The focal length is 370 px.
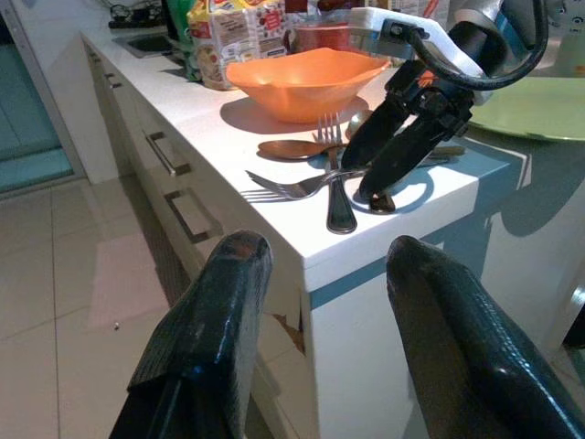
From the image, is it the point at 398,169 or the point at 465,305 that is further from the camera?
the point at 398,169

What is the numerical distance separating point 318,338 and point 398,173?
158 millimetres

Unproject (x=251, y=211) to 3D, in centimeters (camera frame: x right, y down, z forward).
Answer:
(-3.6, -0.9, 30.5)

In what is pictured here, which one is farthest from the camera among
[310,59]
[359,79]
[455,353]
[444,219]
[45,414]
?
[45,414]

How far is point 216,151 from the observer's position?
393 millimetres

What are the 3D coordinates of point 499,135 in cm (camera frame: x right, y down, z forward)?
(20.4, -8.7, 37.1)

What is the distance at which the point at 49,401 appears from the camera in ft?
2.945

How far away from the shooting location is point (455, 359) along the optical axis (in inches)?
2.47

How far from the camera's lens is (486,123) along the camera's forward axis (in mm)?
370

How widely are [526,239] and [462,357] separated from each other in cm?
46.9

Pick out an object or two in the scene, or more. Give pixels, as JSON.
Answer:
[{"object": "green plate", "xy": [512, 101]}]

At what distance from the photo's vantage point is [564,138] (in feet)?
1.044

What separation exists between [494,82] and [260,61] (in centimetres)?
35.0

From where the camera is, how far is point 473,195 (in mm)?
315

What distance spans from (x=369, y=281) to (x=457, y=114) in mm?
149

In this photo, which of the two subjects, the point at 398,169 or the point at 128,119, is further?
the point at 128,119

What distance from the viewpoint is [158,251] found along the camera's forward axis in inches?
50.61

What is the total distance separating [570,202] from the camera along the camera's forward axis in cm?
46.2
